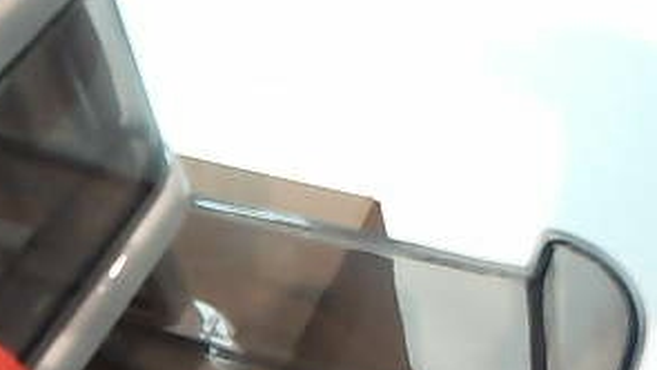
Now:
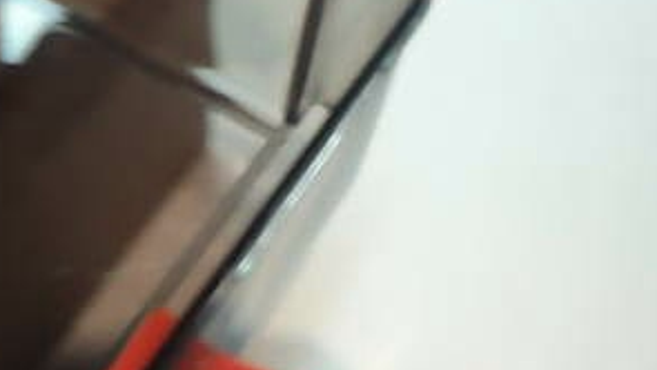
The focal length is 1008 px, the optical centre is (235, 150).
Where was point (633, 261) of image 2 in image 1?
out of view
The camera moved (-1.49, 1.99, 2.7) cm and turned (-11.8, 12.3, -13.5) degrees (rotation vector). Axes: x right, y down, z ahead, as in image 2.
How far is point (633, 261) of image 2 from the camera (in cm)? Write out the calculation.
Same point in image 1: out of view, so can't triangulate
Depth by eye ≈ 26.6 cm
